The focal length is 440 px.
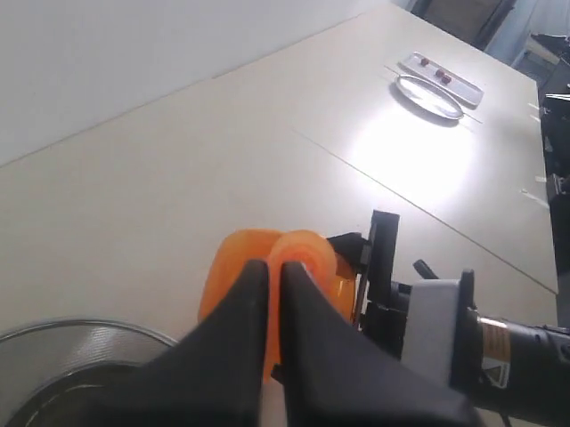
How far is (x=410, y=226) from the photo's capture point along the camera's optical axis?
668 millimetres

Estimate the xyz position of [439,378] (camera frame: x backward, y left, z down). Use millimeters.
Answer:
(-220, -78, 92)

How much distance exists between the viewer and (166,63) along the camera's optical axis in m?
0.643

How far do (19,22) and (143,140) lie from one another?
0.222 m

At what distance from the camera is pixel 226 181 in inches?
23.50

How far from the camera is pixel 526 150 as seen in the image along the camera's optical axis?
3.391 ft

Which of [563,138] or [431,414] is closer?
[431,414]

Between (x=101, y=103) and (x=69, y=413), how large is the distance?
0.392 m

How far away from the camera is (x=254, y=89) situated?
31.95 inches

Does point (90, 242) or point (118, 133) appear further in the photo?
point (118, 133)

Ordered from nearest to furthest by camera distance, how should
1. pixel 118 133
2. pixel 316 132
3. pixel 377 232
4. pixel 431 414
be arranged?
pixel 431 414
pixel 377 232
pixel 118 133
pixel 316 132

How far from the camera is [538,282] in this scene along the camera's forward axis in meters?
0.671

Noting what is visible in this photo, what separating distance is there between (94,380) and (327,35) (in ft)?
3.403

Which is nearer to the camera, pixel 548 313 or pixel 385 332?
pixel 385 332

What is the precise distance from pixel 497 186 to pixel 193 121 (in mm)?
590

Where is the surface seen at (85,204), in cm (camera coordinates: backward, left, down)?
(-49.0, 22.0, 1.2)

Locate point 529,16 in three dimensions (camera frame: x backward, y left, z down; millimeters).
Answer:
(-2724, -1513, -1091)

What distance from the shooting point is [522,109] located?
124.1cm

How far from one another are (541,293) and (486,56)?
1.119 meters

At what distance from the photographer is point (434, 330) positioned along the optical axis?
9.14 inches

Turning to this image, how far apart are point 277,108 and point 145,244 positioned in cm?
39.7

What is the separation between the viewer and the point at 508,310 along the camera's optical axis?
0.600 meters

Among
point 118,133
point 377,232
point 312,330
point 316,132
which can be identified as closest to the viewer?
point 312,330
